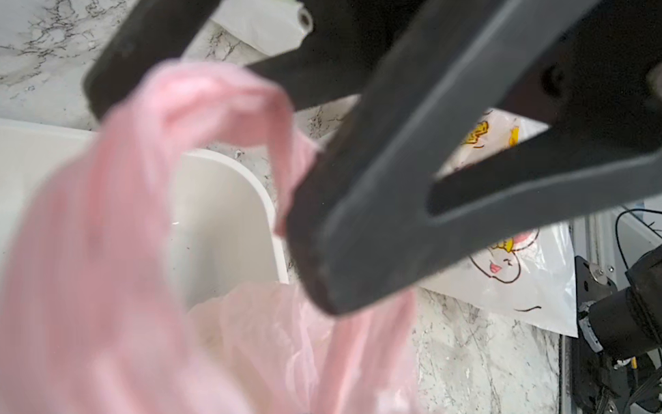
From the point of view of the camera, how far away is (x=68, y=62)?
0.402 m

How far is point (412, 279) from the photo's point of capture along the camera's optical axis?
0.250 feet

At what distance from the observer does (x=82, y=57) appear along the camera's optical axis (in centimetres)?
41.2

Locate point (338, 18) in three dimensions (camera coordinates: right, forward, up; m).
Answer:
(0.002, 0.108, 0.043)

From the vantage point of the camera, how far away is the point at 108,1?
1.517 ft

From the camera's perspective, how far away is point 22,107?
35.9cm

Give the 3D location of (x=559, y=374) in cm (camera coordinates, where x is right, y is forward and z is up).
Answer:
(24.4, 51.4, -16.6)

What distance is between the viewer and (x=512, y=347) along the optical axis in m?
0.499

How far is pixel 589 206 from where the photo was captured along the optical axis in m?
0.085

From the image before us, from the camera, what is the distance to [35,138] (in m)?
0.284

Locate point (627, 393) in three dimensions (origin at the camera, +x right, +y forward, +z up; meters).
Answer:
(0.316, 0.519, -0.185)

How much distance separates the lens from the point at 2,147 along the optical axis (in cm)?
28.1
